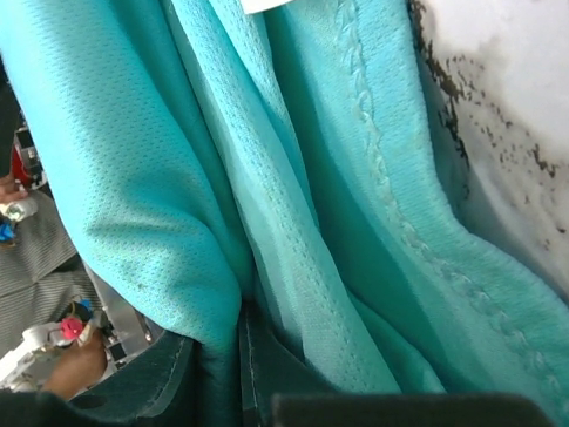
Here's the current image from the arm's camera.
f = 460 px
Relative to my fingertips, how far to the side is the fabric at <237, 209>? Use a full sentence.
The left/right gap between the gripper fingers and the fabric at <237, 209> measures 0.005 meters right.

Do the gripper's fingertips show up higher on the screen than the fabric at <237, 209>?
No.

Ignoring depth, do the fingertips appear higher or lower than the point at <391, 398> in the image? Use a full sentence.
In the image, the fingertips appear higher than the point at <391, 398>.

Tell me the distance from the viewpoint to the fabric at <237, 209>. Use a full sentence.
Looking through the camera, the fabric at <237, 209> is about 0.112 meters away.

